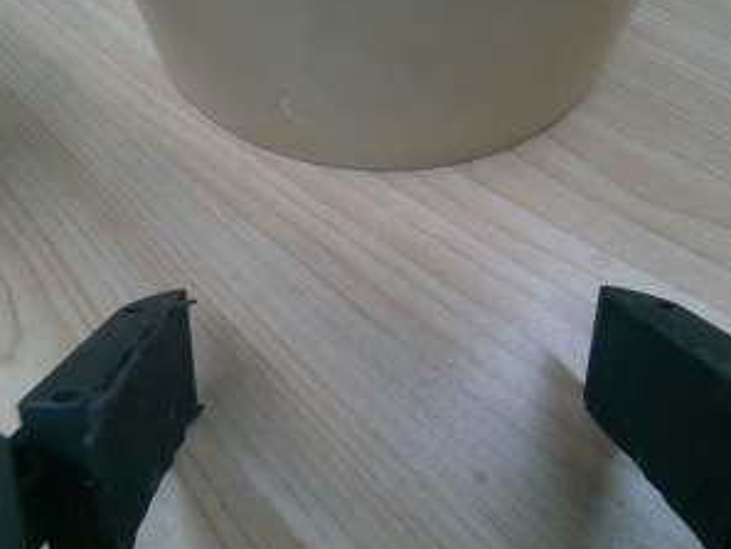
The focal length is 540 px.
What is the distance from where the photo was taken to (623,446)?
0.080m

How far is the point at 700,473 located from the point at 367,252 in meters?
0.073

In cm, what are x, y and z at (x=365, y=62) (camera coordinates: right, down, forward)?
(0.0, -4.1, 10.4)

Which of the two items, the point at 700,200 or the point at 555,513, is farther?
the point at 700,200

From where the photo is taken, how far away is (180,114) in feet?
0.455

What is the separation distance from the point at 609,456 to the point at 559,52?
0.081 meters

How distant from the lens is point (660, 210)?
0.417 feet

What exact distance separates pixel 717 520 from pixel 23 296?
0.126 m

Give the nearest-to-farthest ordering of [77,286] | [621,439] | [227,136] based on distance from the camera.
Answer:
[621,439], [77,286], [227,136]

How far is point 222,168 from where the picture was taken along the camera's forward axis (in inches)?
5.11

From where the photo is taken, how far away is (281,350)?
0.351 feet

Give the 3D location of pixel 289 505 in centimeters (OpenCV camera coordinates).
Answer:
(-1.3, 4.0, 9.2)

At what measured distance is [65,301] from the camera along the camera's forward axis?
0.363 ft

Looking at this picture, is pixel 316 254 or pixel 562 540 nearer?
pixel 562 540

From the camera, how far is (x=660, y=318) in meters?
0.075

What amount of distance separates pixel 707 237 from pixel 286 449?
10.4 centimetres

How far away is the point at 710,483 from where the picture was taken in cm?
6.4

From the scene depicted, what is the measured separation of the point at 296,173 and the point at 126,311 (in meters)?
0.062

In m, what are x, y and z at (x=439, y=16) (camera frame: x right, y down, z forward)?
(0.013, -0.046, 0.095)

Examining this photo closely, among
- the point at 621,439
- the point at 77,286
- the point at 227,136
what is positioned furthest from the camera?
the point at 227,136

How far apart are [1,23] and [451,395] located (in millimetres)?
169

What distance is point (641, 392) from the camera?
7.6cm

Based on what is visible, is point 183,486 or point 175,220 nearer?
point 183,486
